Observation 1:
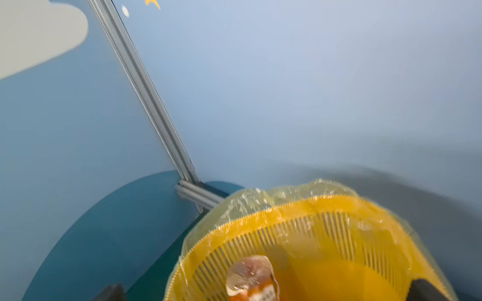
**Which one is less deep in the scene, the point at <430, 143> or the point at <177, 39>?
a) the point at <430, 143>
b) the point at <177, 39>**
a) the point at <430, 143>

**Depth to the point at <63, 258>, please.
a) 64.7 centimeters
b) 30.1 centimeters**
a) 64.7 centimeters

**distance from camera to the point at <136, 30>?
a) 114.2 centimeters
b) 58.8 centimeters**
b) 58.8 centimeters

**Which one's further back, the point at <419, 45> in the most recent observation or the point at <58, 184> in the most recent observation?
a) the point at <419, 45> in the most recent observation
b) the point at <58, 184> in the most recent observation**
b) the point at <58, 184> in the most recent observation

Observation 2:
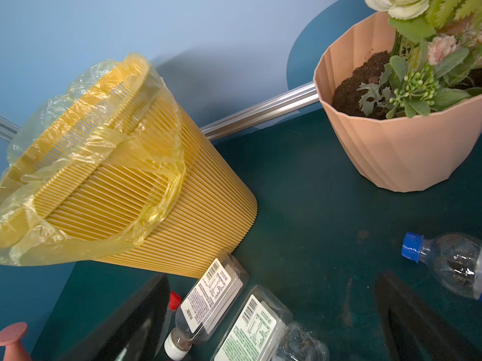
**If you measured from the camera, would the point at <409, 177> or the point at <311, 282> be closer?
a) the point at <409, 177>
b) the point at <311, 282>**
a) the point at <409, 177>

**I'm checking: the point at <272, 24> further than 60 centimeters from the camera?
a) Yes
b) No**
b) No

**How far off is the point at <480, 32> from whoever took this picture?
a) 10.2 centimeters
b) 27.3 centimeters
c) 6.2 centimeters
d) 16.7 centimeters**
d) 16.7 centimeters

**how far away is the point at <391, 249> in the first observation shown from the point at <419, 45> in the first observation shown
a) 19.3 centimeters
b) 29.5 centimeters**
a) 19.3 centimeters

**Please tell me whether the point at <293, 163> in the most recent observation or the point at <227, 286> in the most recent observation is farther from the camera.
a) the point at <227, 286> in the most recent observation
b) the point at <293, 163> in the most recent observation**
b) the point at <293, 163> in the most recent observation

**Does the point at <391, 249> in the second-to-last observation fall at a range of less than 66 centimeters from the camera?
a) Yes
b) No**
a) Yes

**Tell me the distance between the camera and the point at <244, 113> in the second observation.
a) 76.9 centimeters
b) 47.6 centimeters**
b) 47.6 centimeters

